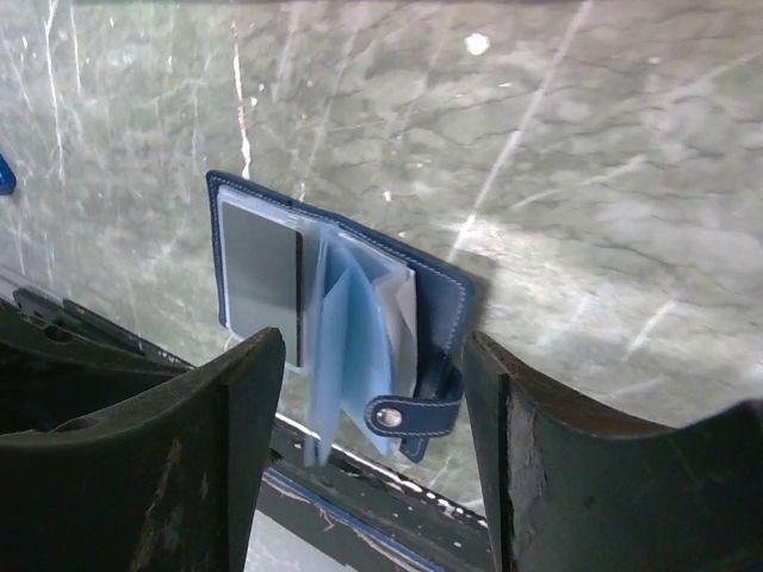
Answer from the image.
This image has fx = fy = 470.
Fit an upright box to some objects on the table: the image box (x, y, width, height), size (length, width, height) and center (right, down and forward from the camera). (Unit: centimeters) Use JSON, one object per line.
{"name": "blue wallet", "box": [206, 172, 268, 292], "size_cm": [17.6, 15.9, 4.9], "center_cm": [-3.9, 4.9, 24.2]}

